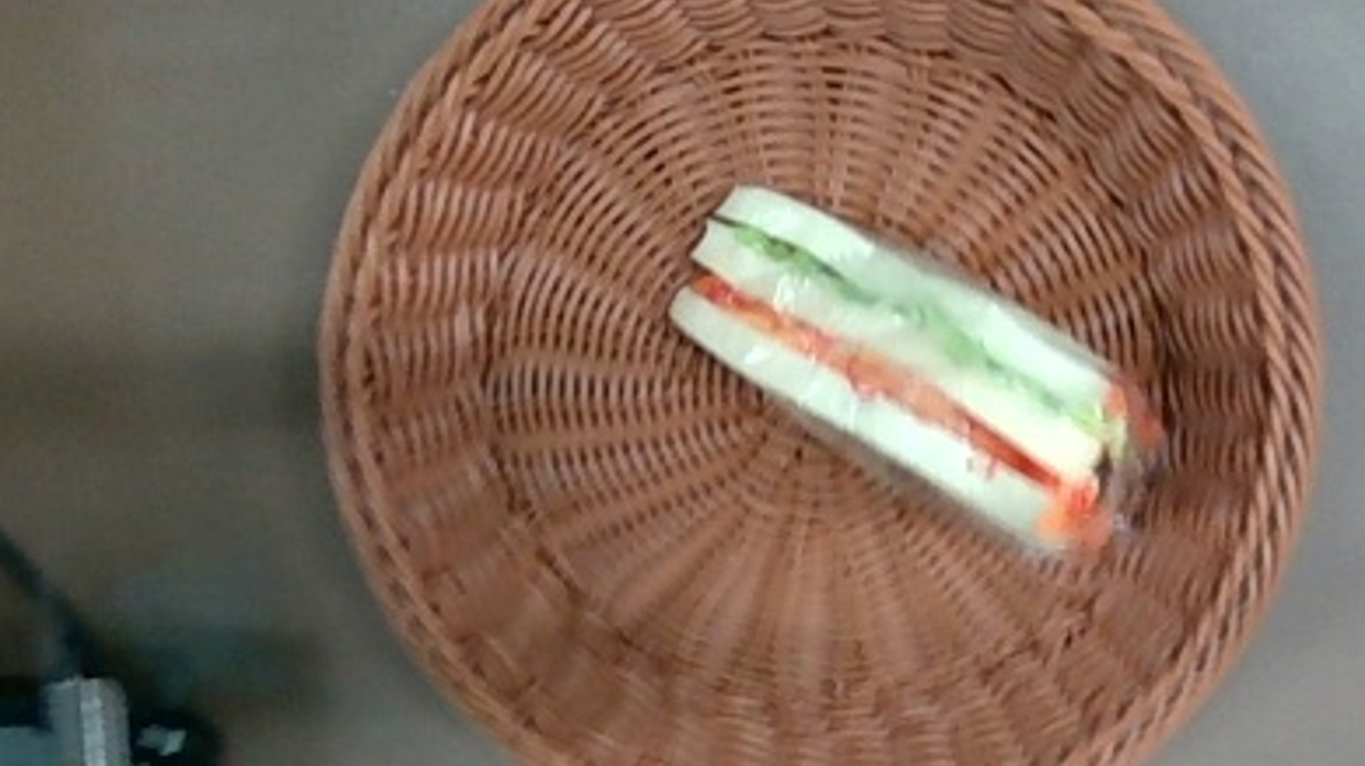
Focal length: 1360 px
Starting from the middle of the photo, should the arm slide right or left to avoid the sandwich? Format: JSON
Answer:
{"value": "left"}
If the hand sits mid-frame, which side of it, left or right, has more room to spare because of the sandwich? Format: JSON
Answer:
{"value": "left"}
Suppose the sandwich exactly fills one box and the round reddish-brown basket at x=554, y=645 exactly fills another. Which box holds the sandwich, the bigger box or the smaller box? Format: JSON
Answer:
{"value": "the smaller box"}
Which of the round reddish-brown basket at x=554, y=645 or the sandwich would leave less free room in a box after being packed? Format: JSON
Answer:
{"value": "the round reddish-brown basket"}
